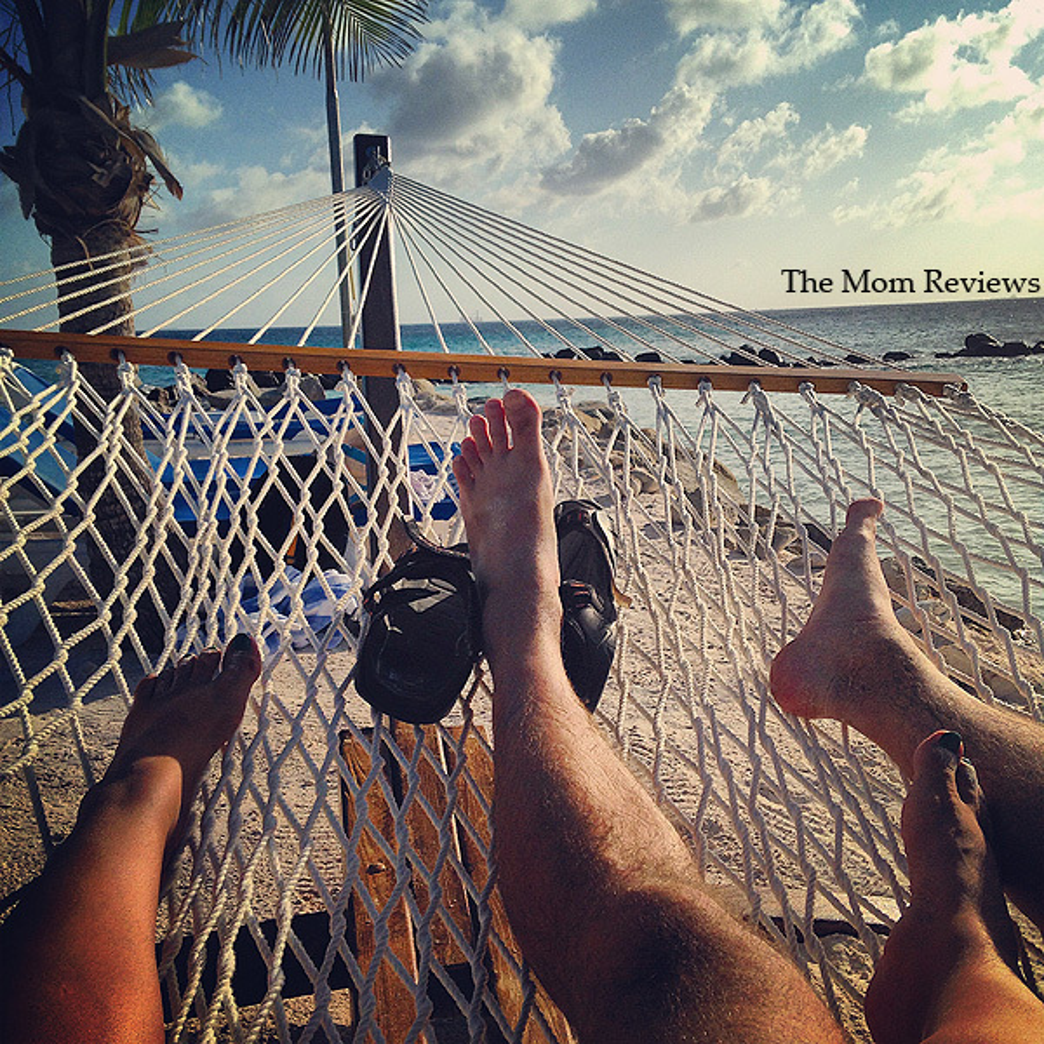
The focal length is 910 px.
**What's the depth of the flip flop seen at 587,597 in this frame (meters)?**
0.866 m

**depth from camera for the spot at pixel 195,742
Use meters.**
0.751 m

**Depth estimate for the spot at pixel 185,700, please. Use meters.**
0.783 m

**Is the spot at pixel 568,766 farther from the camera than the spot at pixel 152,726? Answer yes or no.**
no

